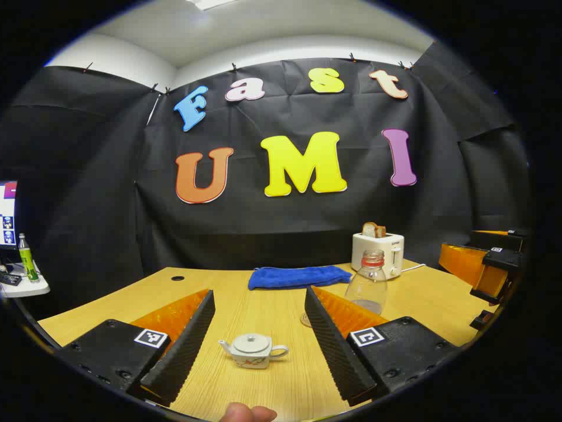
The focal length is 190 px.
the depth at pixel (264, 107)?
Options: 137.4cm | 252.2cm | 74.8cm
74.8cm
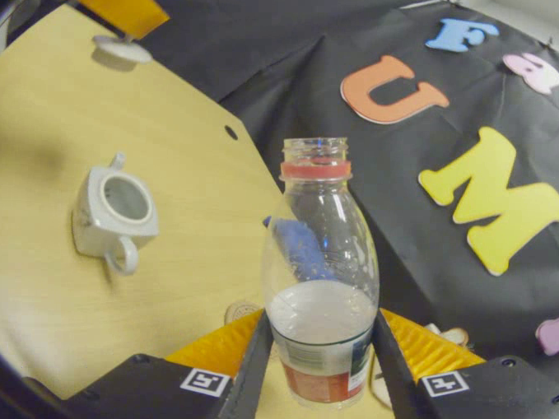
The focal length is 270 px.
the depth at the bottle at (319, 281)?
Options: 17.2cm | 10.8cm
10.8cm
